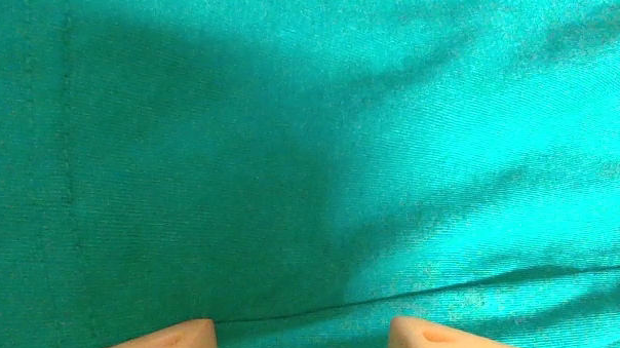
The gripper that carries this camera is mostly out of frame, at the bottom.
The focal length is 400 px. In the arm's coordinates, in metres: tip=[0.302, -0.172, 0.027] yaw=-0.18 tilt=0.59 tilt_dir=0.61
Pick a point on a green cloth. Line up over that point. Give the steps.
Green cloth: pixel (295, 143)
Going straight down, the gripper lands at: (286, 322)
Offset right in the image: about 0.004 m
Offset up in the image: about 0.045 m
Image right, in the arm's axes = (cos(yaw), sin(yaw)) = (cos(-0.18), sin(-0.18)) = (0.984, -0.179)
Image up, in the arm's axes = (-sin(yaw), cos(yaw)) = (0.179, 0.984)
Move = offset right * image right + offset up * image up = 0.004 * (0.984, -0.179) + 0.045 * (0.179, 0.984) = (0.012, 0.044) m
Goal = tip + move = (0.302, -0.172) + (0.012, 0.044) = (0.314, -0.128) m
Length of the move = sqrt(0.012^2 + 0.044^2) = 0.046 m
Lined up before moving (within 0.02 m)? 0.046 >= 0.02, so no
